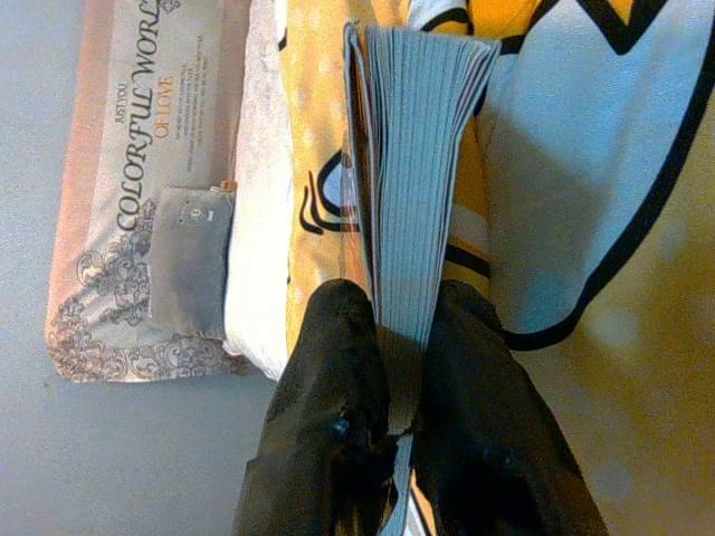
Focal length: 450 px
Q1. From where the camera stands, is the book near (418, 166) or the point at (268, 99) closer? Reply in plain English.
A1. Looking at the book near (418, 166) and the point at (268, 99), what sits nearer the lens is the book near (418, 166).

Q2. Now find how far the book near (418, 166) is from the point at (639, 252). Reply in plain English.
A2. The vector from the point at (639, 252) to the book near (418, 166) has a length of 0.065 meters.

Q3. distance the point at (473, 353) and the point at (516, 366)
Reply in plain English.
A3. The point at (516, 366) lies at a distance from the point at (473, 353) of about 0.007 meters.

